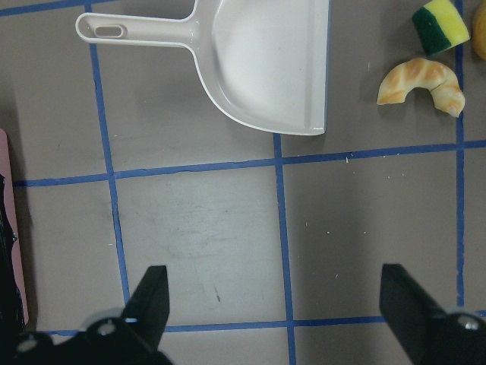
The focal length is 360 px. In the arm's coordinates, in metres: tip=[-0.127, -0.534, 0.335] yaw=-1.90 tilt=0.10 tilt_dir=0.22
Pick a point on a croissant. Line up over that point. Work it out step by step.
Croissant: at (419, 72)
Spot straight below the gripper: (275, 180)
Offset right in the image ~ 0.175 m
Offset up in the image ~ 0.135 m
Image right, in the arm's axes = (cos(yaw), sin(yaw)) = (cos(-1.90), sin(-1.90)) = (-0.323, -0.946)
Image up, in the arm's axes = (-sin(yaw), cos(yaw)) = (0.946, -0.323)
Move = offset right * image right + offset up * image up = 0.175 * (-0.323, -0.946) + 0.135 * (0.946, -0.323) = (0.071, -0.209) m
Target = tip + move = (-0.127, -0.534) + (0.071, -0.209) = (-0.056, -0.743) m
Distance to move = sqrt(0.071**2 + (-0.209)**2) = 0.221 m
Lined up before the move (within 0.02 m)? 0.221 >= 0.02, so no
